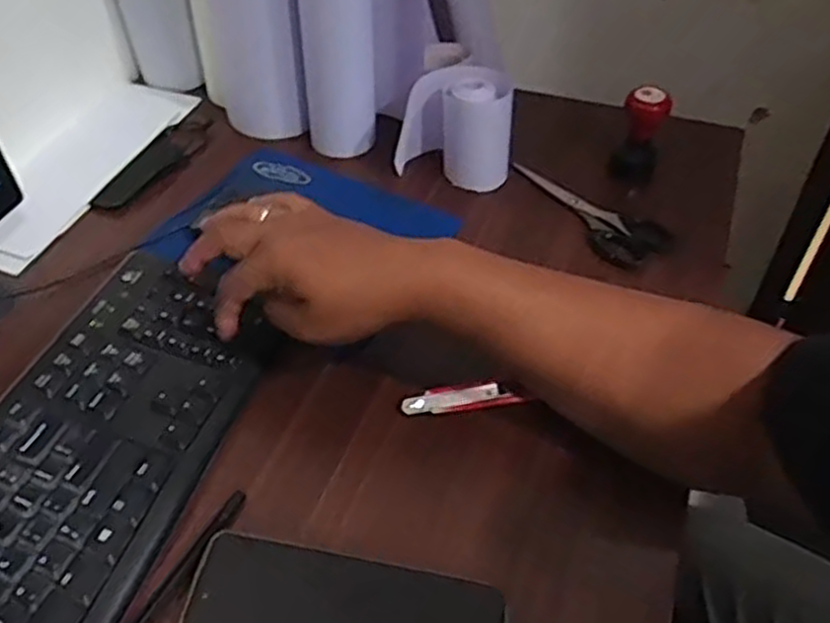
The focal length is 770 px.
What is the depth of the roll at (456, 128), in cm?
65.8
